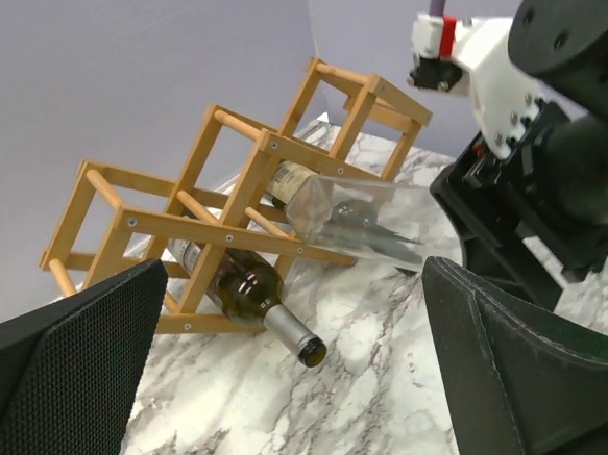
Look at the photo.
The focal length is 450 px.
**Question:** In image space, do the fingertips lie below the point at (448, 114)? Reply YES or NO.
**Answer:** YES.

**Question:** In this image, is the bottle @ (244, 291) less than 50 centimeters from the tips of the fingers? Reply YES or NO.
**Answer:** YES.

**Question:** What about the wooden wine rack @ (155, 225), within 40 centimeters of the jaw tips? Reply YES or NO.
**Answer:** YES.

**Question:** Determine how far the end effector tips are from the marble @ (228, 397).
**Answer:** 39.9 centimeters.

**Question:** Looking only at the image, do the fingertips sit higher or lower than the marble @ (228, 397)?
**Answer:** Higher.

